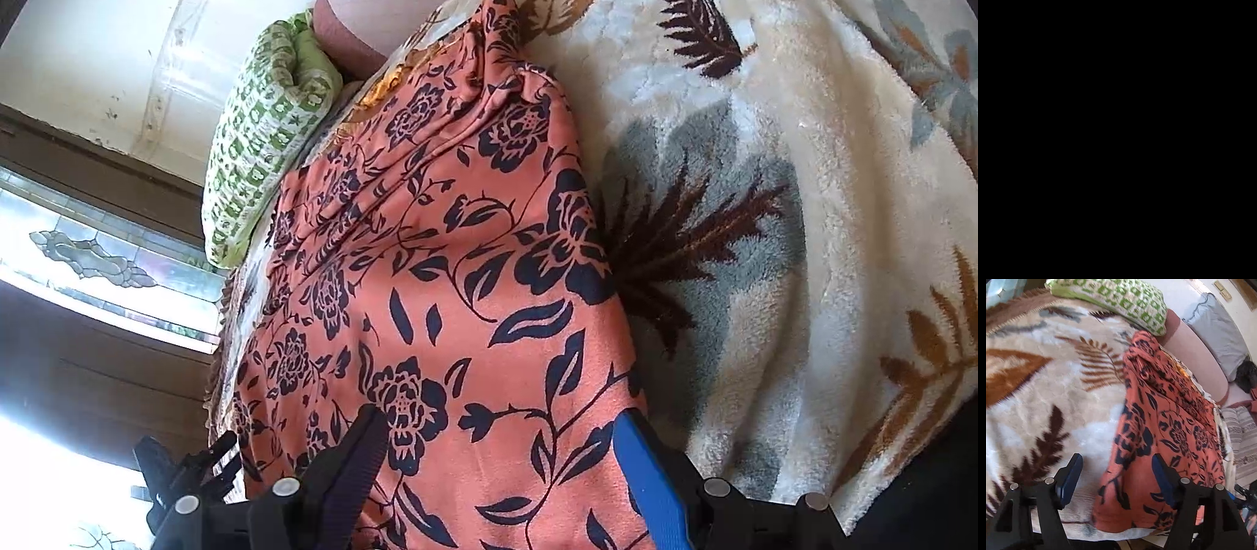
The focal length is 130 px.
Is the spot at pixel x=1107, y=388 nearer the camera than the leaf-print blanket at x=1034, y=408, or is it the reverse? the leaf-print blanket at x=1034, y=408
How far away from the viewer does the spot at pixel x=1198, y=357 sit? A rough figure will do. about 0.60 m
How far off is the spot at pixel x=1055, y=442 from the leaf-print blanket at x=1034, y=408? A rough figure will do. about 0.04 m
How much distance separates the camera from the spot at pixel x=1085, y=514? A rough figure will do. about 0.10 m
Range to the spot at pixel x=1154, y=493? A rough figure will do. about 0.12 m
How far from the camera would you say the spot at pixel x=1133, y=491 is? A rough figure will do. about 0.12 m
Compute the norm of the vector from the spot at pixel x=1107, y=388 to the spot at pixel x=1085, y=514. A rough figure will do. about 0.15 m
